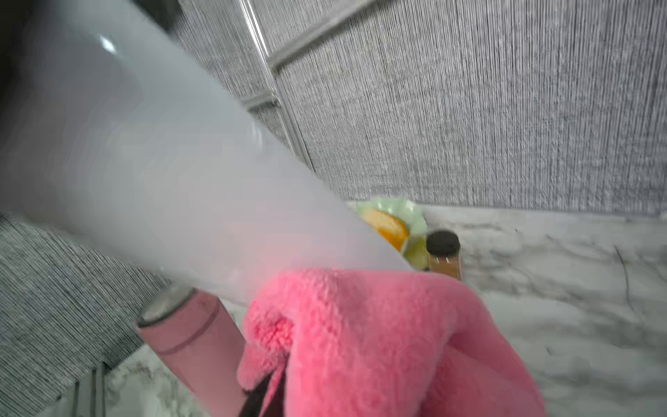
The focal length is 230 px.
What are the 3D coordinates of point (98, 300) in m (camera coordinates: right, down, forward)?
(-0.507, 0.204, 0.520)

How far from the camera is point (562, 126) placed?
40.1cm

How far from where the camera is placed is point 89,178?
0.063m

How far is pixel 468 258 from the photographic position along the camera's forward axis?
42.3 cm

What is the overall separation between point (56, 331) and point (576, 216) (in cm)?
102.0

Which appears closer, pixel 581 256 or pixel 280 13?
pixel 581 256

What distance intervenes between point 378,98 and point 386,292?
618 mm

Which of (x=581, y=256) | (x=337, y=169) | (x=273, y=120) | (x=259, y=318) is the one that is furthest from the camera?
(x=337, y=169)

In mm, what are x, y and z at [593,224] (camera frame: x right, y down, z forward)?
(441, 34, 381)

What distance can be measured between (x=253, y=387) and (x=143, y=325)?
182 millimetres

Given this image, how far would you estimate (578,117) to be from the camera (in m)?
0.382

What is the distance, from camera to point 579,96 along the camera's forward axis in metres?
0.371

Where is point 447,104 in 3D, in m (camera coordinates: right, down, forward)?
(0.268, -0.200, 0.507)

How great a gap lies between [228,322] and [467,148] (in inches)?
21.71

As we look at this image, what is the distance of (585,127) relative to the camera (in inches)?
15.05

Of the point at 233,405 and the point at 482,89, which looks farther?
the point at 482,89

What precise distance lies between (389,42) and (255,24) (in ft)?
1.425

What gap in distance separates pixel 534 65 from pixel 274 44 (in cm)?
65.2

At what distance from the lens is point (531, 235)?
0.411 meters

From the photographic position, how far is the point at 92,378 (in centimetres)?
49.8

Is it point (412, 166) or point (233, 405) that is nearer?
point (233, 405)

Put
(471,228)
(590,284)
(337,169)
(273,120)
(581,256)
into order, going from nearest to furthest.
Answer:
(590,284) → (581,256) → (471,228) → (273,120) → (337,169)

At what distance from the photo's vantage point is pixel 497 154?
483 mm
